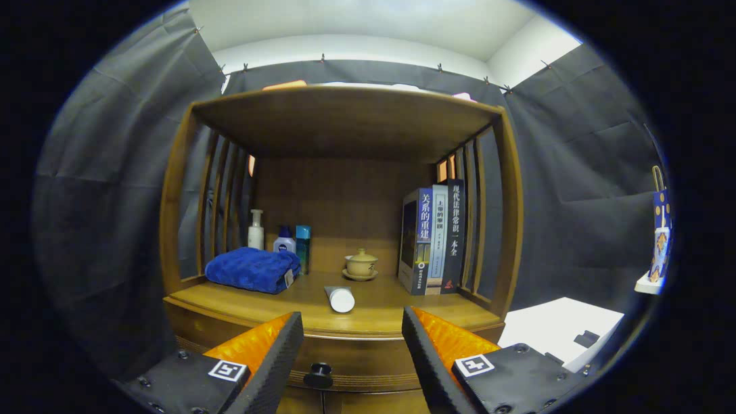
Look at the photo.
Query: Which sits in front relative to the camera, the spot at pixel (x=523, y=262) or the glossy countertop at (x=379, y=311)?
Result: the glossy countertop at (x=379, y=311)
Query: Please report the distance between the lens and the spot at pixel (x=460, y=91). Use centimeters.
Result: 118.8 centimetres
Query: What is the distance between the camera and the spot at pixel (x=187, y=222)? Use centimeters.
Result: 79.8 centimetres
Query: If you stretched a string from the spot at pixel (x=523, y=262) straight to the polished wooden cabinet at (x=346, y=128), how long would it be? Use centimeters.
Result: 115.5 centimetres
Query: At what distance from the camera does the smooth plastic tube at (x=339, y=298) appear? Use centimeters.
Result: 30.9 centimetres
